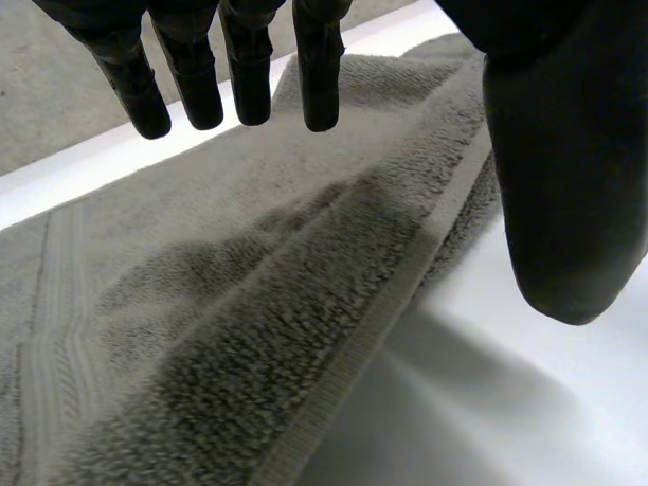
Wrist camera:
which farther point x=2, y=269 vs point x=76, y=154: point x=76, y=154
farther object (point x=571, y=395 | point x=12, y=39): point x=12, y=39
deeper of point x=592, y=347 and point x=471, y=470: point x=592, y=347
